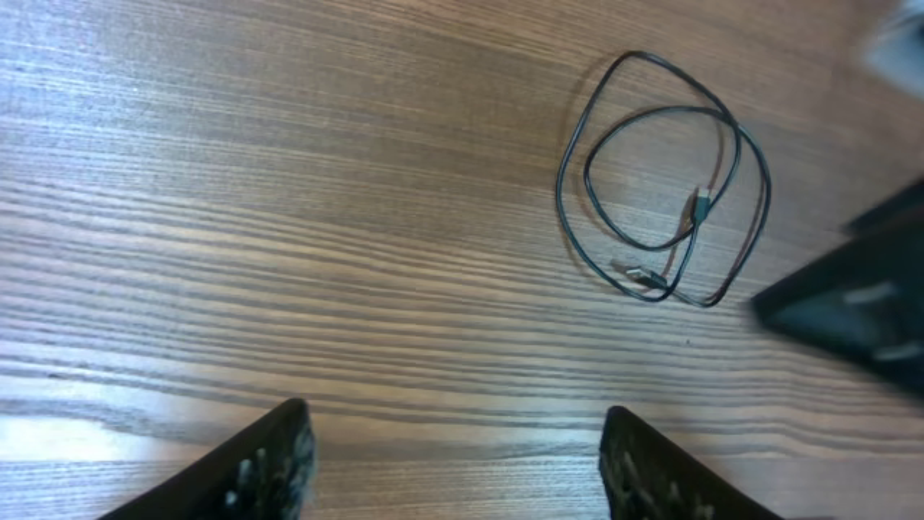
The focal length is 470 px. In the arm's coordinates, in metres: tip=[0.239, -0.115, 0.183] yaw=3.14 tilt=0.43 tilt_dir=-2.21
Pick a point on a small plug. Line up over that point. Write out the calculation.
Small plug: at (640, 273)
Spot straight below the gripper: (375, 280)
Gap right in the image ≈ 0.182 m
Gap up in the image ≈ -0.001 m
Image right, in the arm's axes = (cos(yaw), sin(yaw)) = (cos(3.14), sin(3.14)) = (-1.000, 0.002)
Image up, in the arm's axes = (-sin(yaw), cos(yaw)) = (-0.002, -1.000)
Move = gap right × image right + gap up × image up = 0.182 × (-1.000, 0.002) + (-0.001) × (-0.002, -1.000) = (-0.182, 0.001) m
Goal = tip + move = (0.239, -0.115) + (-0.182, 0.001) = (0.057, -0.114) m
Length of the move = √((-0.182)² + 0.001²) = 0.182 m
Already lined up (within 0.02 m)? 0.182 ≥ 0.02, so no
